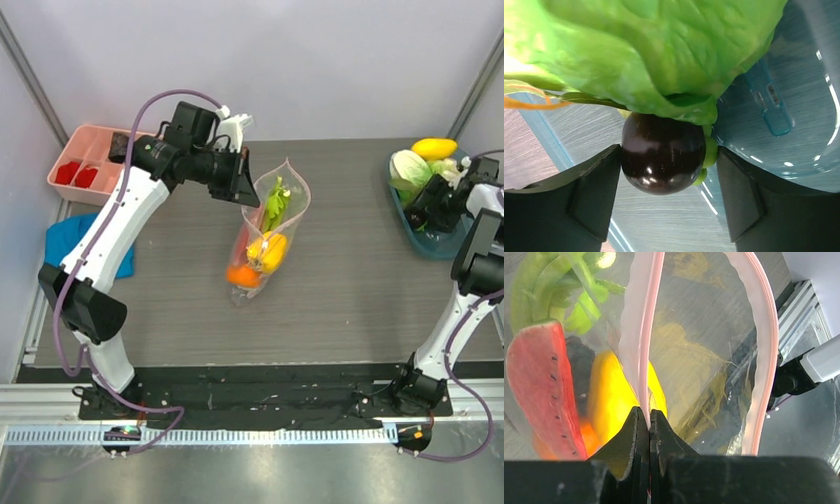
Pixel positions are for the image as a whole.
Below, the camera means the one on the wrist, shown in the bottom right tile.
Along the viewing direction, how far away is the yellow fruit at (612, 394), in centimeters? 24.5 centimeters
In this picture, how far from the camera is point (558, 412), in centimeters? 22.7 centimeters
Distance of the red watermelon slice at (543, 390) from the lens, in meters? 0.220 meters
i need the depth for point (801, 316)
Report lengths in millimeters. 727 millimeters
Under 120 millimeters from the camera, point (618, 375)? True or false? false
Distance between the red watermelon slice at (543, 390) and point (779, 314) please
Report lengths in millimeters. 616 millimeters
